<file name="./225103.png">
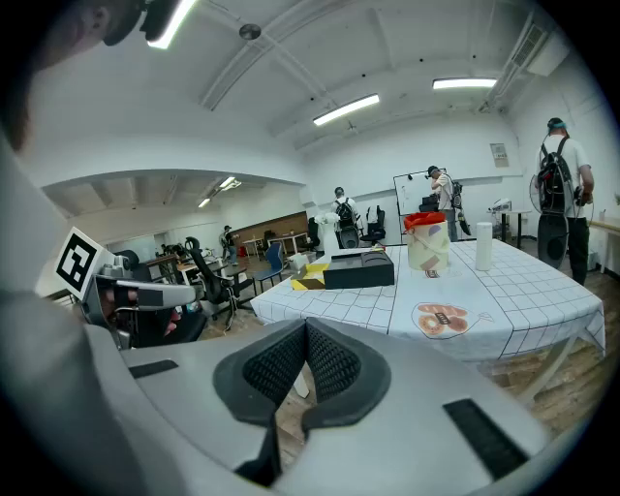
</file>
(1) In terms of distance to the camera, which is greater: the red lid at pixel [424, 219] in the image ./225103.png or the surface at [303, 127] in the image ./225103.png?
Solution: Comparing the red lid at pixel [424, 219] in the image ./225103.png with the surface at [303, 127] in the image ./225103.png, the object at greater depth is the surface at [303, 127] in the image ./225103.png.
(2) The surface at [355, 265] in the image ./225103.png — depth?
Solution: The range from the camera to the surface at [355, 265] in the image ./225103.png is 57 cm.
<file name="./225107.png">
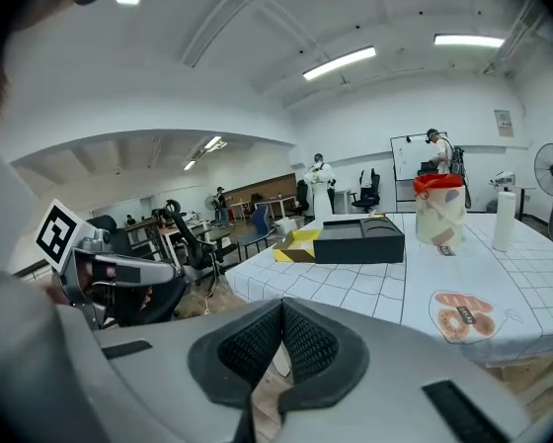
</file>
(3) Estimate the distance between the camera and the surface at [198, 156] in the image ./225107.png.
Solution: The distance from the camera to the surface at [198, 156] in the image ./225107.png is 487 cm.
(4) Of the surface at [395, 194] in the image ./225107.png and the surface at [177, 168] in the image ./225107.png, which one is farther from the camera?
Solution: Of the pair the surface at [177, 168] in the image ./225107.png and the surface at [395, 194] in the image ./225107.png, the one farther out is the surface at [177, 168] in the image ./225107.png.
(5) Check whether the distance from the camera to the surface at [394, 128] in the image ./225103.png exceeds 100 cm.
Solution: Yes.
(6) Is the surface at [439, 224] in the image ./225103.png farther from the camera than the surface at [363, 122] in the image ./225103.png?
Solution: No.
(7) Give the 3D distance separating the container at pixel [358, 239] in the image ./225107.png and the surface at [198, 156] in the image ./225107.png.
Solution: Going straight from the container at pixel [358, 239] in the image ./225107.png to the surface at [198, 156] in the image ./225107.png covers 592 cm.
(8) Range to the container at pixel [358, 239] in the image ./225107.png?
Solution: From the lens, the container at pixel [358, 239] in the image ./225107.png is about 37 cm away.
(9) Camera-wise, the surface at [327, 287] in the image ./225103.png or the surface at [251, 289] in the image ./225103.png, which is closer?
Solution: From the camera's viewpoint, the closer of the surface at [327, 287] in the image ./225103.png and the surface at [251, 289] in the image ./225103.png is the surface at [327, 287] in the image ./225103.png.
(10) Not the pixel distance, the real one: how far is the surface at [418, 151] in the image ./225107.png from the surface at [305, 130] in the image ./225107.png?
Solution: The direct distance between the surface at [418, 151] in the image ./225107.png and the surface at [305, 130] in the image ./225107.png works out to 281 cm.
